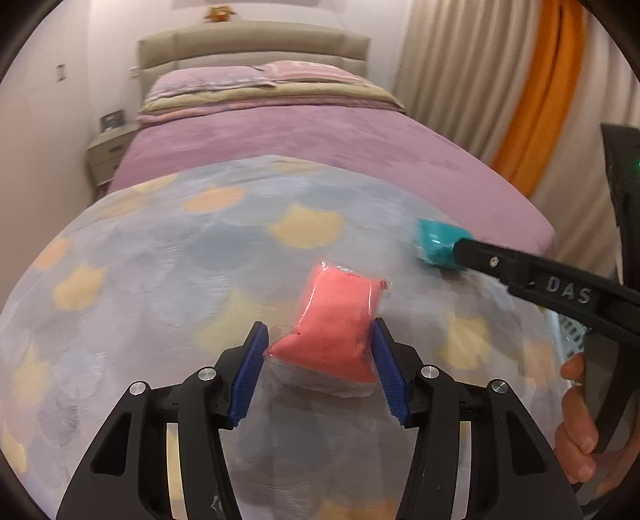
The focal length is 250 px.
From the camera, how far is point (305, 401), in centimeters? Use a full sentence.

In this image, the depth of point (305, 401) is roughly 11.4 centimeters.

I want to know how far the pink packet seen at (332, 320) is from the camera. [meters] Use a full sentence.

Looking through the camera, the pink packet seen at (332, 320) is about 0.118 meters away.

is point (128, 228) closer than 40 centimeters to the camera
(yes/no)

yes

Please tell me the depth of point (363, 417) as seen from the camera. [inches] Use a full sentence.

Point (363, 417) lies at roughly 4.4 inches from the camera.

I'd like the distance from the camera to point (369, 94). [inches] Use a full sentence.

In this image, the depth of point (369, 94) is roughly 52.6 inches.

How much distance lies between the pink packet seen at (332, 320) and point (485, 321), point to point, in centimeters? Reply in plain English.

Straight-line distance, the pink packet seen at (332, 320) to point (485, 321): 13.3 centimeters.

